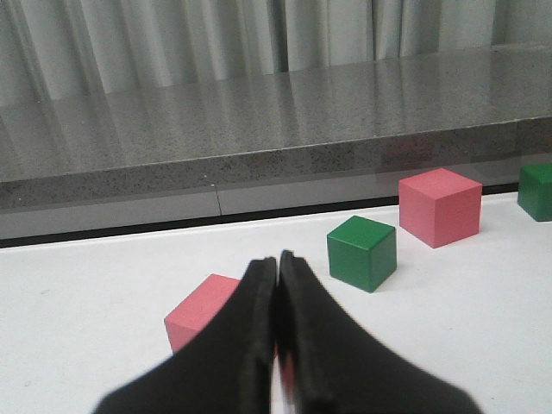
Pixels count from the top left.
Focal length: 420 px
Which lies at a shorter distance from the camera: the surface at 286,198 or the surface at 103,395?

Should be the surface at 103,395.

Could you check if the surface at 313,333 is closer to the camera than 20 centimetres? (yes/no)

yes

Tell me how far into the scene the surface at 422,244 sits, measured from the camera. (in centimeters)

Depth: 46.1 centimetres.

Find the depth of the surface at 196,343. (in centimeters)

Maybe 7.2 centimetres.

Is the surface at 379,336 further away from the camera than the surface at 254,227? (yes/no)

no

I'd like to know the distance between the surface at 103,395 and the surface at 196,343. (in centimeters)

Just about 31.7 centimetres.

